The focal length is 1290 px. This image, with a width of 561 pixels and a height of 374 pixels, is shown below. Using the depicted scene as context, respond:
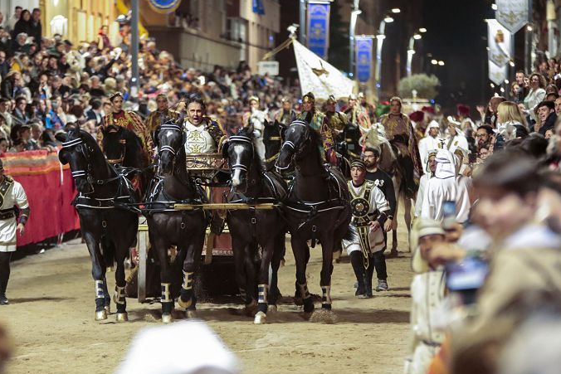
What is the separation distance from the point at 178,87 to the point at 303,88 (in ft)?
47.3

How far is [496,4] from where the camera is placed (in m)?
40.3

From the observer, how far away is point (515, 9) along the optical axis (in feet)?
124

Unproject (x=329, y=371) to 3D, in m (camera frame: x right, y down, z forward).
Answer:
(0.44, 1.64, 11.51)

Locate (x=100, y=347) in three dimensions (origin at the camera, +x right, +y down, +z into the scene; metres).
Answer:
(-1.78, 1.58, 12.70)

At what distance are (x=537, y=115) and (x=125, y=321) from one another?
624 centimetres

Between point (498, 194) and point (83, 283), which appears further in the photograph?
point (83, 283)

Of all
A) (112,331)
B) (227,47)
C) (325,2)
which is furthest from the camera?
(227,47)

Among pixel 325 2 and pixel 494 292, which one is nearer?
pixel 494 292

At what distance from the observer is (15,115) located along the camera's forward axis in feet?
83.3

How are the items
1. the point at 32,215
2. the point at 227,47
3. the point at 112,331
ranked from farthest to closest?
the point at 227,47 > the point at 32,215 > the point at 112,331

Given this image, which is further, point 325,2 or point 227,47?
point 227,47

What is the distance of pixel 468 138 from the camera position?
30943mm

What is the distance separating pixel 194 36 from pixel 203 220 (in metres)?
47.4

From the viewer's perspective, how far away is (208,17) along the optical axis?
65737 millimetres

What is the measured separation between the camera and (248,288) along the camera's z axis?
14.8 meters

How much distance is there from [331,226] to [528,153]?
6.93 meters

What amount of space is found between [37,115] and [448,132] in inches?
337

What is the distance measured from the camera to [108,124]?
1587cm

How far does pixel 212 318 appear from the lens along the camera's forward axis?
14.7 meters

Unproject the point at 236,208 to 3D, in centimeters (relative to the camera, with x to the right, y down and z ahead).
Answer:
(-48, 24, 1421)

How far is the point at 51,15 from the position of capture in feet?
126

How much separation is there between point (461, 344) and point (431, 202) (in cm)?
1279
